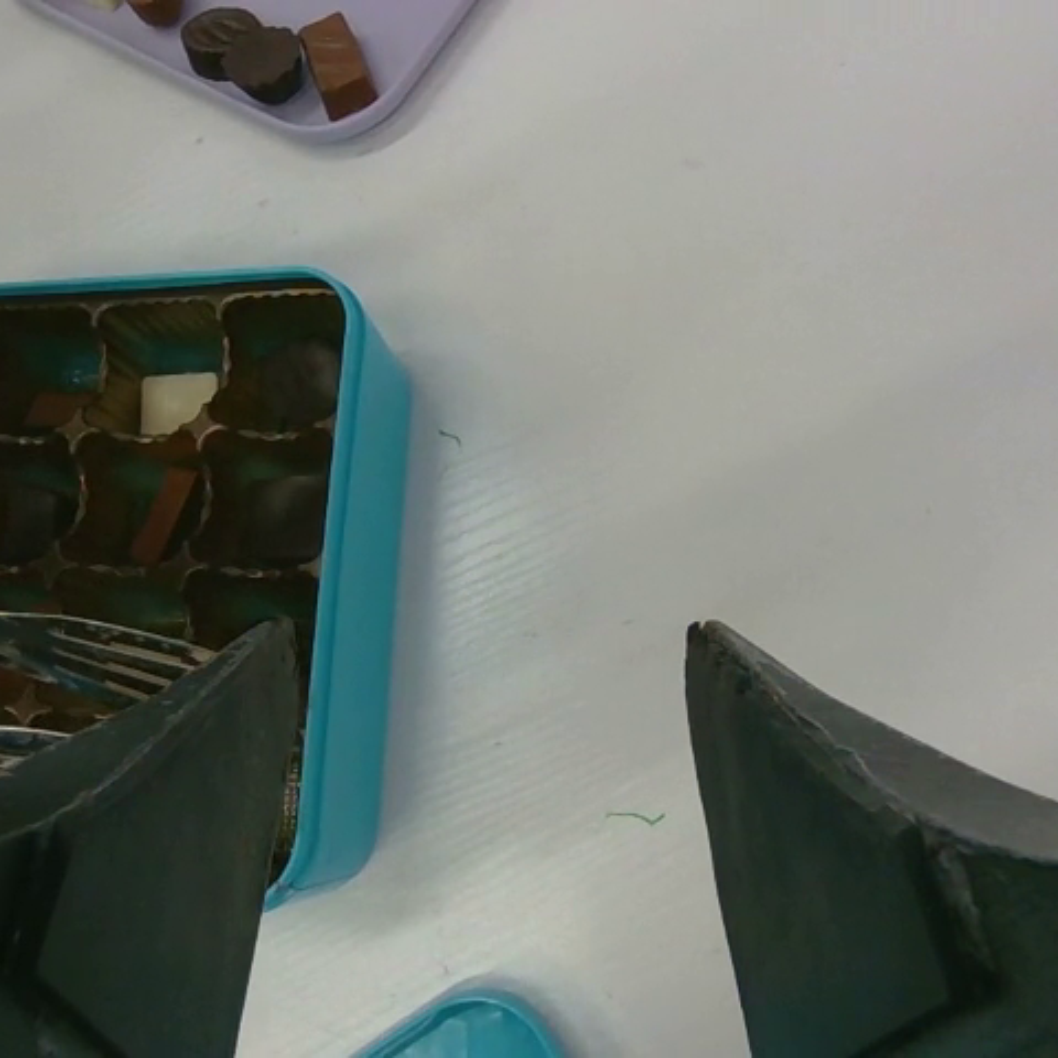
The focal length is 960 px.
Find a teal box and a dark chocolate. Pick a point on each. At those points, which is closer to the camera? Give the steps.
Teal box: pixel (355, 594), depth: about 27.6 cm
Dark chocolate: pixel (265, 54), depth: about 35.3 cm
Comparison: 27.6 < 35.3
Closer: teal box
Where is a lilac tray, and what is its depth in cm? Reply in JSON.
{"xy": [402, 60], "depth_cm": 36.5}
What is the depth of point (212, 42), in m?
0.365
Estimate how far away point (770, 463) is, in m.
0.304
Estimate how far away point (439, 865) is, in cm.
28.9
